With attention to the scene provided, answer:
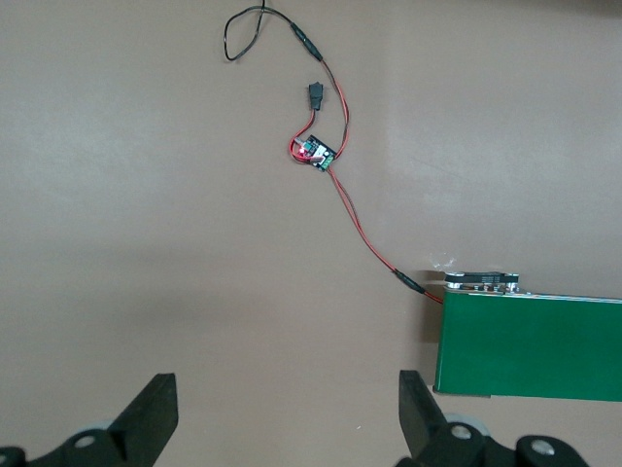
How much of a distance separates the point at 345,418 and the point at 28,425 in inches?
20.30

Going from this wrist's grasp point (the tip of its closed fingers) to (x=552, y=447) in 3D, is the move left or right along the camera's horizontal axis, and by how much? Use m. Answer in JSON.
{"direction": "right", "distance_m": 0.070}

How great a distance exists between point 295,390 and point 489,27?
2.098 feet

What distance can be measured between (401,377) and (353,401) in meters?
0.512

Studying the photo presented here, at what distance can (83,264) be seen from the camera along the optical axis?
585mm

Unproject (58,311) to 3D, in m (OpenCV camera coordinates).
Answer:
(-0.405, 0.117, 0.592)

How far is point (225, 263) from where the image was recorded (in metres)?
0.590

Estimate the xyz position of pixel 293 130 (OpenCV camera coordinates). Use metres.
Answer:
(-0.030, -0.163, 0.573)

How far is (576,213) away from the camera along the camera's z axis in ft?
1.945

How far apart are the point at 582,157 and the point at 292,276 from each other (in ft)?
1.616

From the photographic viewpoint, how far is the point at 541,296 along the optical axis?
53.9 cm

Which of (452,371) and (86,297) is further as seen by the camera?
(86,297)

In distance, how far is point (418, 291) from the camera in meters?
0.600

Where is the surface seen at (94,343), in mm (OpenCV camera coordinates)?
(-351, 170, 598)

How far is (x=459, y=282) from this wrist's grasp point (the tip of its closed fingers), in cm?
42.9

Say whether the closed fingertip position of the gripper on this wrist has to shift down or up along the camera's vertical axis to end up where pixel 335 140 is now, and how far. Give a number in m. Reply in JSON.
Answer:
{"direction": "up", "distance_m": 0.211}

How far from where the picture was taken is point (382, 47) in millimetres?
563

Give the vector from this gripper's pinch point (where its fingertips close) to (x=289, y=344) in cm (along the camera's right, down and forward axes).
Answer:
(-3.0, 11.0, 44.0)

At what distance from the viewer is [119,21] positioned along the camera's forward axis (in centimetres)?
55.1

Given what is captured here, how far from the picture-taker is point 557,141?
58.2 cm

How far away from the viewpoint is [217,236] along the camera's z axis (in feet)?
1.923

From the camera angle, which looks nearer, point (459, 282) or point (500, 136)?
point (459, 282)

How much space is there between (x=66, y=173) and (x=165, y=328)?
11.11 inches

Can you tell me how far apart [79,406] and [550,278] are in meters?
0.791

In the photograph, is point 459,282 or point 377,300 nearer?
point 459,282
